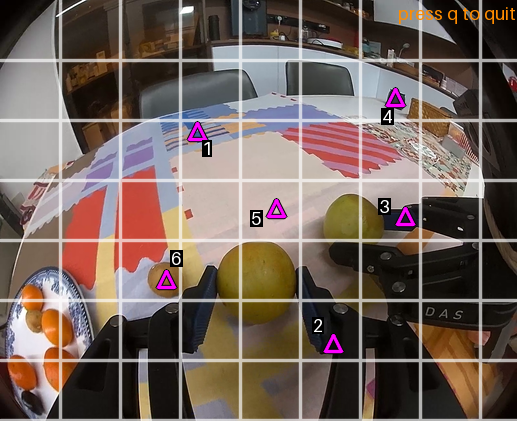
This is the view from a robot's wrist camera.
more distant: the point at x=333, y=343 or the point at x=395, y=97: the point at x=395, y=97
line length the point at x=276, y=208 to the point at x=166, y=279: 0.122 m
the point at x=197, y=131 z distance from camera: 0.356 m
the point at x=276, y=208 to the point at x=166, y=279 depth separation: 0.073 m
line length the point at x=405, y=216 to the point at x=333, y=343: 0.124 m
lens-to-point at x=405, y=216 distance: 0.128 m
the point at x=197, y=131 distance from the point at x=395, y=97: 0.873 m
